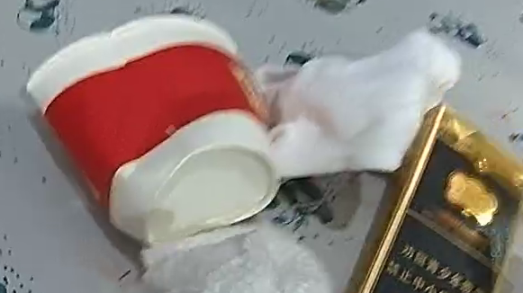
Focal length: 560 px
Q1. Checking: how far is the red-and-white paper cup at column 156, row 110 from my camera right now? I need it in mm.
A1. 187 mm

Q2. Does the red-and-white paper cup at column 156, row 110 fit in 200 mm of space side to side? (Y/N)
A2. Y

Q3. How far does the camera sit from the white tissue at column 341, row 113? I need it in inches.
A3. 7.8 in

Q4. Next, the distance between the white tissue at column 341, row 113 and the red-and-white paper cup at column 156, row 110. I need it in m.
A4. 0.066 m

